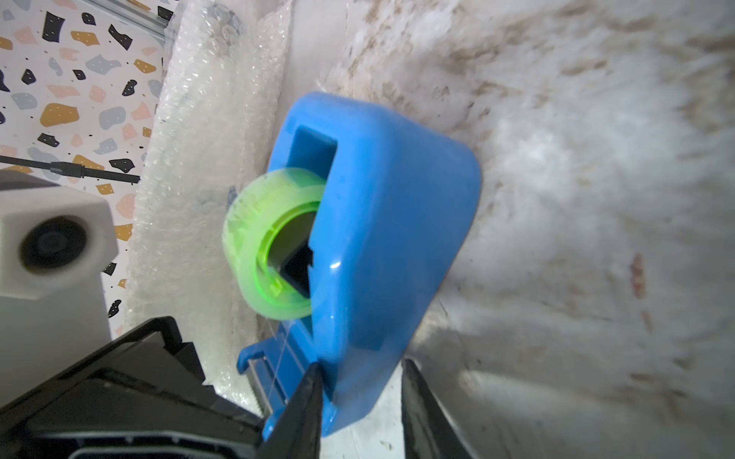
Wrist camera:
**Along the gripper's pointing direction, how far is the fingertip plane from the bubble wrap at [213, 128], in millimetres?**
123

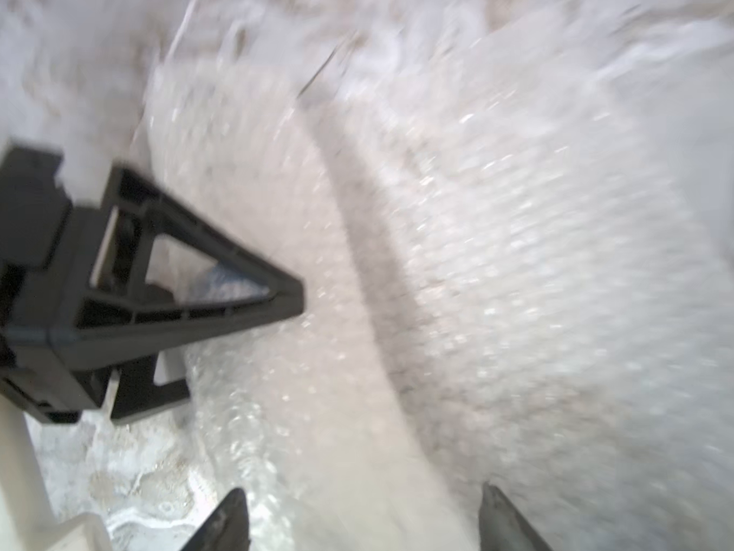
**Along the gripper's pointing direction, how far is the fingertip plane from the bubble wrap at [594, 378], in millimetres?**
81

